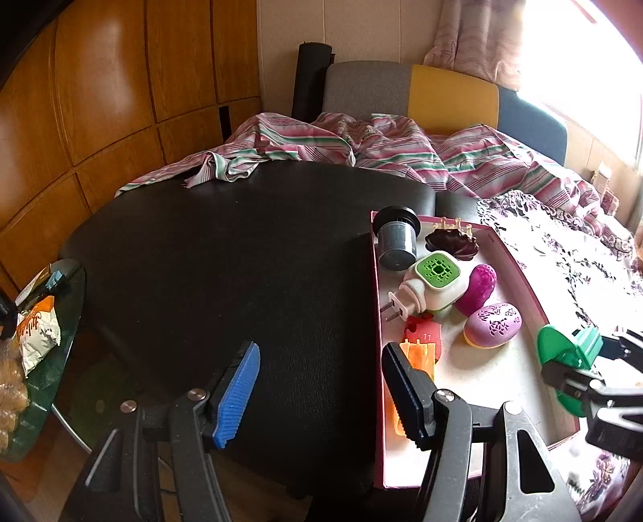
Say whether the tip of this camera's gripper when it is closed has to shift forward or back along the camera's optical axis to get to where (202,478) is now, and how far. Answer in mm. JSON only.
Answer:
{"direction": "back", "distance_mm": 91}

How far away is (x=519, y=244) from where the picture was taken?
316 mm

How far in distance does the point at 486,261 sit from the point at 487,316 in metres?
0.13

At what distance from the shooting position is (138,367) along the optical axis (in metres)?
0.19

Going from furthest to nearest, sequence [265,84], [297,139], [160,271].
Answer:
1. [265,84]
2. [297,139]
3. [160,271]

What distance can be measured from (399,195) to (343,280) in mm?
250

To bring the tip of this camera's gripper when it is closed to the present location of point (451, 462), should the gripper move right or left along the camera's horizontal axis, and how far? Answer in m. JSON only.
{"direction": "right", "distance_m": 0.034}

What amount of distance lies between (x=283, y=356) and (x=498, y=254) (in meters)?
0.30

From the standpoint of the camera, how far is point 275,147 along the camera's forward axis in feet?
1.81

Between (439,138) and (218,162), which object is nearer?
(218,162)

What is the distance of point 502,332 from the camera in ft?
0.56

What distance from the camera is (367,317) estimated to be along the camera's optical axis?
0.23 metres

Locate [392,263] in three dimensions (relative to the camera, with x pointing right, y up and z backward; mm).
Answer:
(74, 18, -243)

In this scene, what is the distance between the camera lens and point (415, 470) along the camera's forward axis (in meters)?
0.12

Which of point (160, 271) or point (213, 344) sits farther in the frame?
point (160, 271)

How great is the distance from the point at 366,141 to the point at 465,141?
1.088ft

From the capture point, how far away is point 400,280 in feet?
0.83

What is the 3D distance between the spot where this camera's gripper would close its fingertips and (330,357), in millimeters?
77

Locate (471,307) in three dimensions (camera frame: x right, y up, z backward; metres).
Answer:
(0.155, -0.027, -0.217)

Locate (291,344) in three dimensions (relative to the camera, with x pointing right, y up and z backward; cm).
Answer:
(-2.4, -5.5, -21.0)

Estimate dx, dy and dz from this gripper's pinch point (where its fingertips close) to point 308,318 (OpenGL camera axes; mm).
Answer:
(-11, -1, -100)

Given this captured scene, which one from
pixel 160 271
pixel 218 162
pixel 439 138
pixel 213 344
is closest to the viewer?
pixel 213 344

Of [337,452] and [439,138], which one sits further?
[439,138]

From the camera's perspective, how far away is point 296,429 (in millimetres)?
157

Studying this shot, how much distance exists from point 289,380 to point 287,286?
0.345 ft

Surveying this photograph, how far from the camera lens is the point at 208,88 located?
78.9 cm

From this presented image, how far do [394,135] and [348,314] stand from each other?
691 mm
